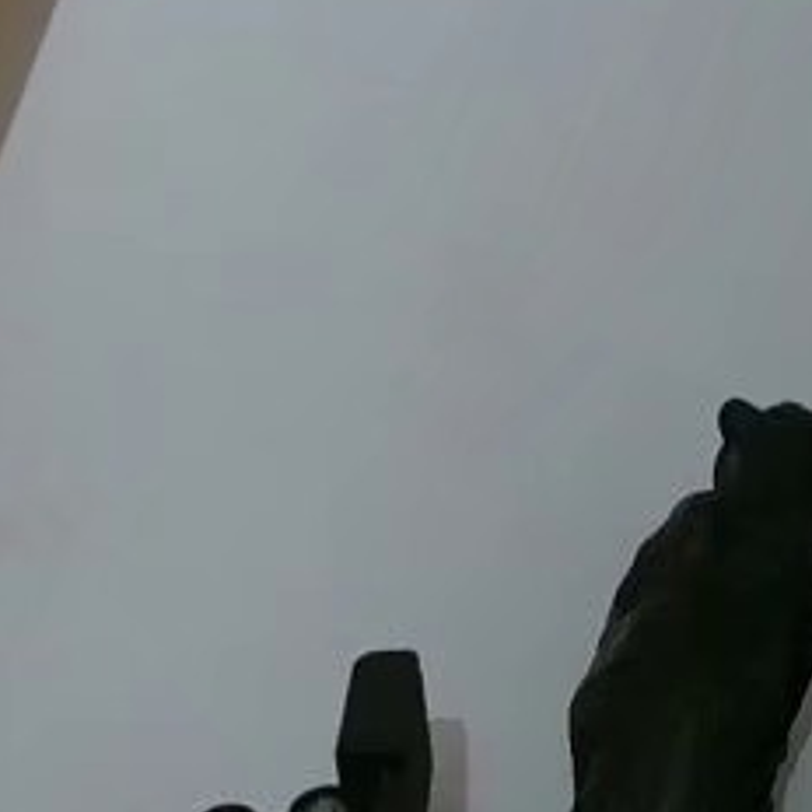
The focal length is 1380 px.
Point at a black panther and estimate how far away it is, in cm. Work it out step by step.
Pixel: (701, 698)
Edges: (586, 674), (796, 726)
Apparent size = sqrt((796 - 586)^2 + (726 - 674)^2) = 216 px
Real size ≈ 2.5 cm
Depth = focal length * real size / apparent size = 1380 * 2.5 / 216 = 16.0 cm
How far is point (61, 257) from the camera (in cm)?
24.0
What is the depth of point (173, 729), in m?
0.19
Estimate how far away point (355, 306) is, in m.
0.24
